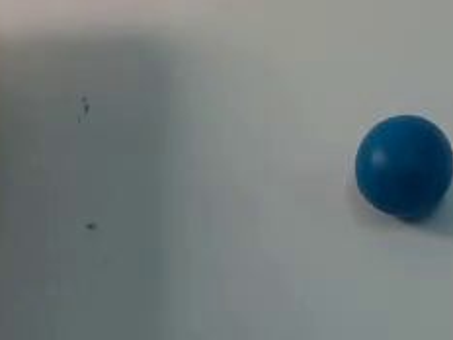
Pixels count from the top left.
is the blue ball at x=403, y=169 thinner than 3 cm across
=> No.
